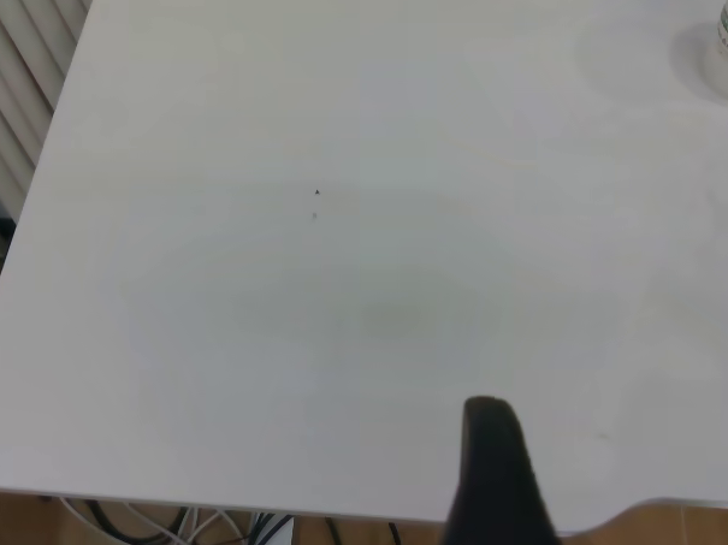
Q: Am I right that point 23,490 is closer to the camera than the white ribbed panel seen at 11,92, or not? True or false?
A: True.
